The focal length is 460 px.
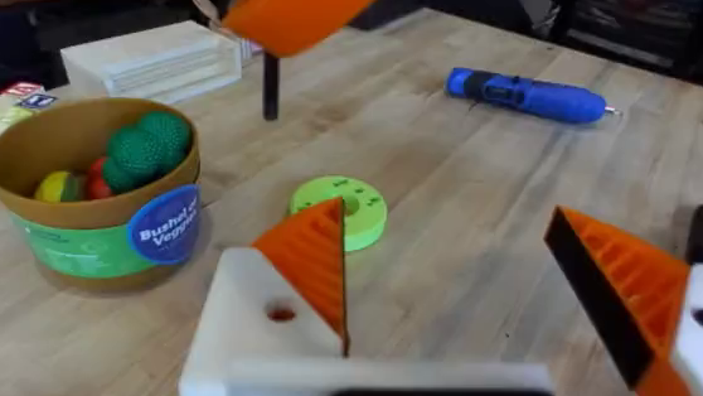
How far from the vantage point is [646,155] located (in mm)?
581

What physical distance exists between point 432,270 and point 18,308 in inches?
12.78

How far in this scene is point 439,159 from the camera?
0.537 m

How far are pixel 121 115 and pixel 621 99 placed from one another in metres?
0.690

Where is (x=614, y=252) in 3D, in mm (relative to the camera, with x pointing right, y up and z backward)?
(79, -16, -140)

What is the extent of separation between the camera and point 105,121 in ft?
1.265

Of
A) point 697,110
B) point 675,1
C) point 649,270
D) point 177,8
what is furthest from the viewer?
point 177,8

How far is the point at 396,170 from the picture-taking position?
1.679 ft

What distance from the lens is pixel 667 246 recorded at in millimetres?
450

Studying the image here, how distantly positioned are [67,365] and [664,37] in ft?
5.980

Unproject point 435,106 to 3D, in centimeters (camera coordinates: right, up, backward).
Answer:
(11.6, 12.7, -64.0)

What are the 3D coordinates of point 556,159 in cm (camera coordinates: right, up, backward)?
(24.6, 4.6, -55.8)

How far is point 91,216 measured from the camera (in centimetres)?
28.7

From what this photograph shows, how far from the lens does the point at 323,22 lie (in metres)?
0.113

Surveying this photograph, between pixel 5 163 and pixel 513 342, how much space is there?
1.298ft

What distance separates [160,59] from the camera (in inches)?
22.61

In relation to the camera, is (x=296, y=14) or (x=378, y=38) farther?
(x=378, y=38)

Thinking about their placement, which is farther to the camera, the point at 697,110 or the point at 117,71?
the point at 697,110

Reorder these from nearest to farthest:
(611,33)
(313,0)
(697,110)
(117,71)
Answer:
(313,0), (117,71), (697,110), (611,33)

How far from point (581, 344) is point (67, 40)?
294.4 centimetres

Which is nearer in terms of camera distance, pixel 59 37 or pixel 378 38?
pixel 378 38

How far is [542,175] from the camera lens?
1.726 feet

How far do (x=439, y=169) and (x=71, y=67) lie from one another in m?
0.462
